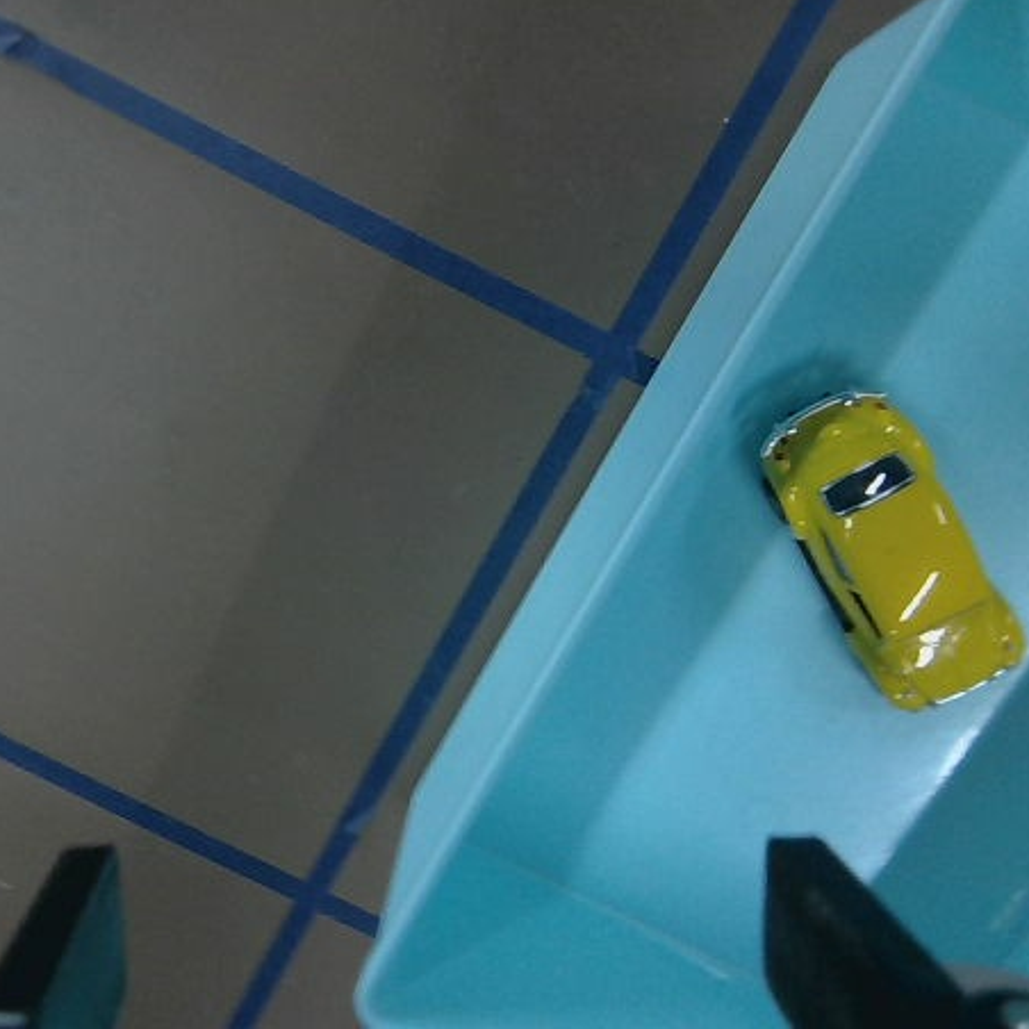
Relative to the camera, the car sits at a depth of 316 mm.
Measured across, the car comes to 45 mm.
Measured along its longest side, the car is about 102 mm.
